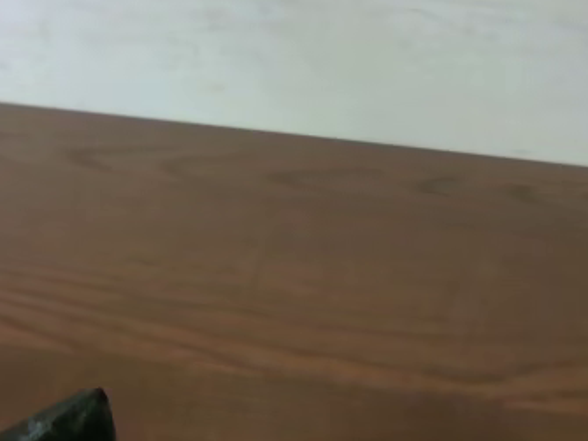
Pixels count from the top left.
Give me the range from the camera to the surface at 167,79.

62.5 centimeters

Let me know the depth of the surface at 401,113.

58.0 centimeters

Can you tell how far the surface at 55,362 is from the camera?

33.8 centimeters

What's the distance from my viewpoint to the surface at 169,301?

38.2 centimeters

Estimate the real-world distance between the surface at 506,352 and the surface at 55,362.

26.0 centimeters

